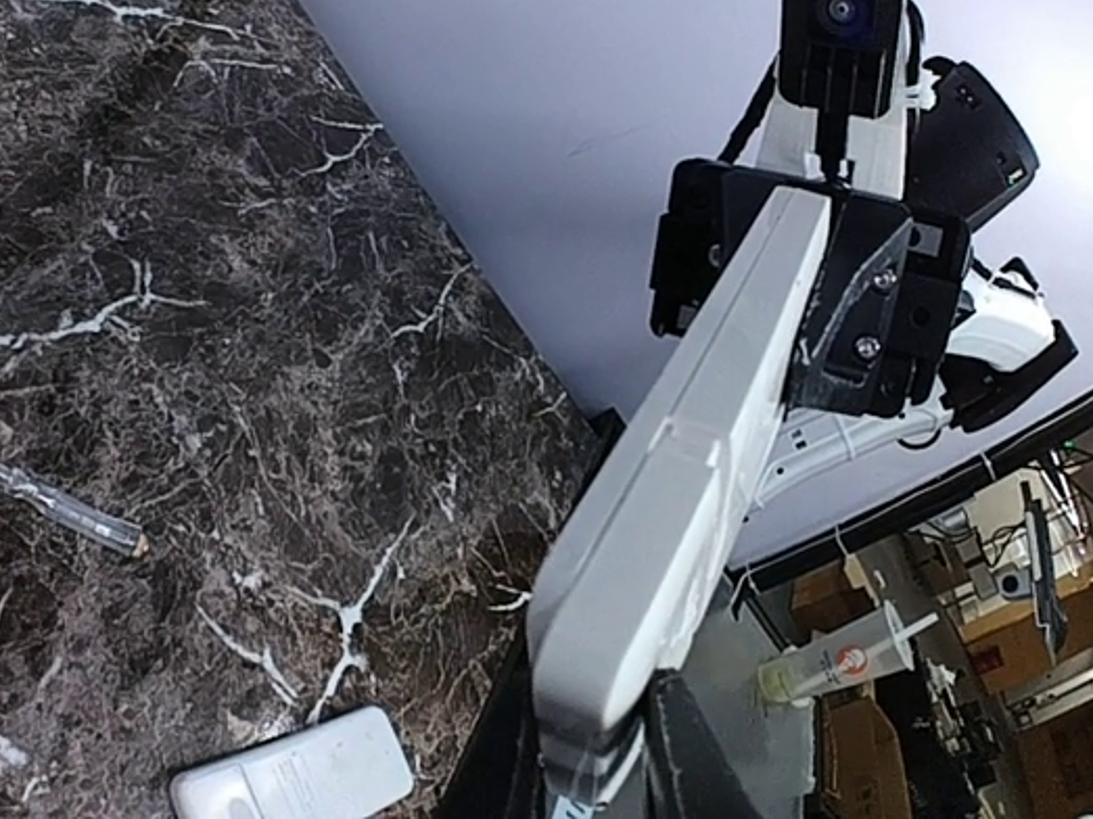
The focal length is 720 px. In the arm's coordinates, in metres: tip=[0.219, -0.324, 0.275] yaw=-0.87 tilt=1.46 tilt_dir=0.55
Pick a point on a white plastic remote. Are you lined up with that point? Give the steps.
White plastic remote: pixel (341, 767)
Going straight down, the gripper lands at: (49, 795)
Offset right in the picture: about 0.126 m
Offset up in the picture: about 0.070 m
Picture right, in the arm's axes = (cos(yaw), sin(yaw)) = (cos(-0.87), sin(-0.87)) = (0.645, -0.764)
Picture up, in the arm's axes = (-sin(yaw), cos(yaw)) = (0.764, 0.645)
Move = offset right * picture right + offset up * picture up = 0.126 * (0.645, -0.764) + 0.070 * (0.764, 0.645) = (0.135, -0.051) m
Goal = tip + move = (0.219, -0.324) + (0.135, -0.051) = (0.354, -0.375) m
Length of the move = sqrt(0.135^2 + (-0.051)^2) = 0.144 m
Lined up (within 0.02 m)? 0.144 >= 0.02, so no
